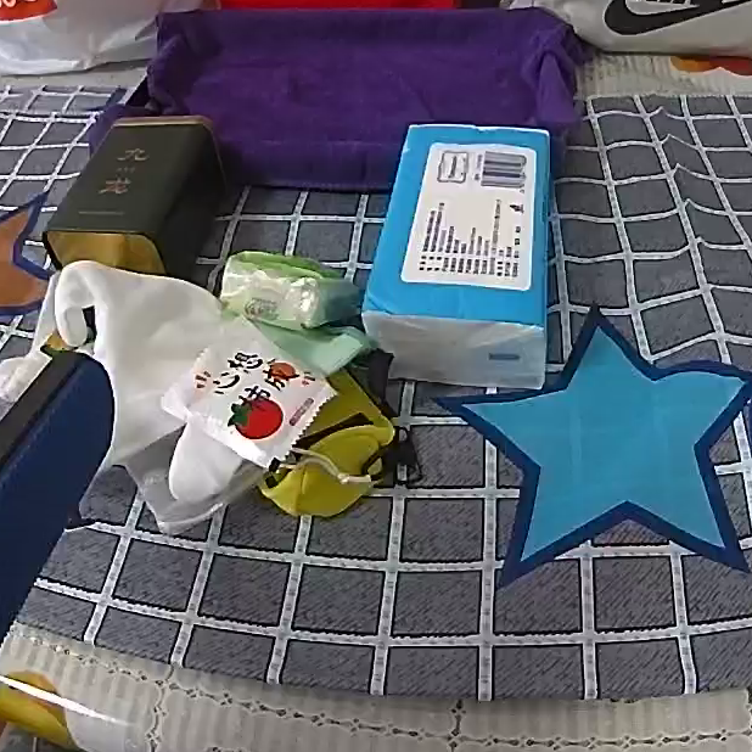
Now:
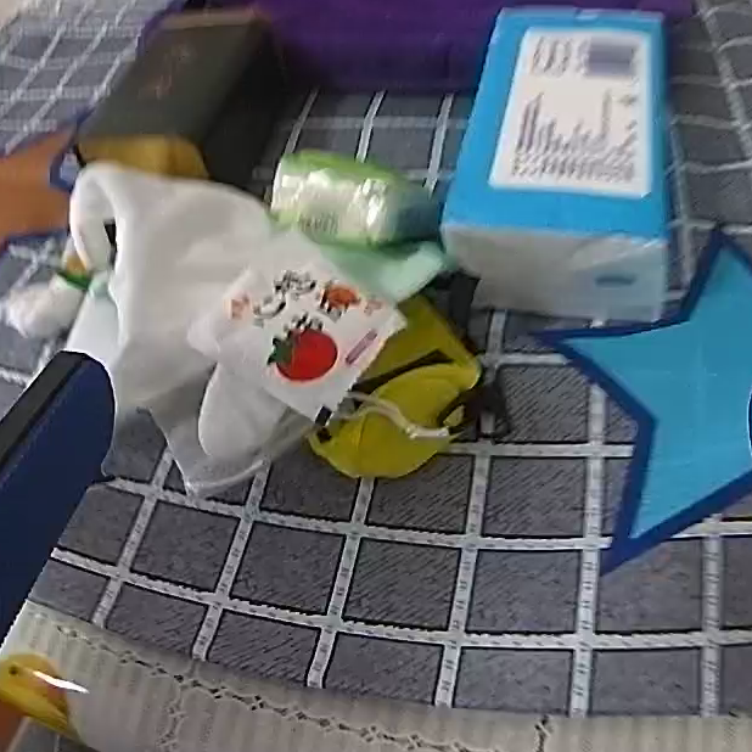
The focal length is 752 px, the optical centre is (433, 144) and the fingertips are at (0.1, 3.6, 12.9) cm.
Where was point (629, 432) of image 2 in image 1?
[517, 478]
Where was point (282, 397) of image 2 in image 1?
[240, 450]
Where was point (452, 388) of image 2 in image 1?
[373, 444]
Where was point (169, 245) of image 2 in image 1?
[140, 328]
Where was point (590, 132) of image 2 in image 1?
[484, 234]
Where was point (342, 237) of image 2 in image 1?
[281, 322]
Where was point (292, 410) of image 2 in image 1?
[248, 461]
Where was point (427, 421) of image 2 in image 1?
[354, 470]
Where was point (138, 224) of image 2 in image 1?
[115, 312]
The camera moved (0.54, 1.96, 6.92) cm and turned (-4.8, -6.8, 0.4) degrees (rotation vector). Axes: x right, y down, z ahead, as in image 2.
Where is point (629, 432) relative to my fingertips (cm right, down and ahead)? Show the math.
In image 1: (517, 478)
Lens distortion: too large to triangulate
Estimated depth ≈ 26.6 cm
Right of the camera ≈ 7.5 cm
Down from the camera ≈ 11.0 cm
Offset = (right, down, depth) - fingertips = (7.5, 11.0, 26.6) - (0.1, 3.6, 12.9) = (7.4, 7.4, 13.7) cm
Between the fingers? no
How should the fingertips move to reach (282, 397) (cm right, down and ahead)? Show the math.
In image 1: (240, 450)
Lens distortion: too large to triangulate
Estimated depth ≈ 23.2 cm
Right of the camera ≈ -4.9 cm
Down from the camera ≈ 8.2 cm
Offset = (right, down, depth) - fingertips = (-4.9, 8.2, 23.2) - (0.1, 3.6, 12.9) = (-5.0, 4.6, 10.3) cm
Between the fingers? no
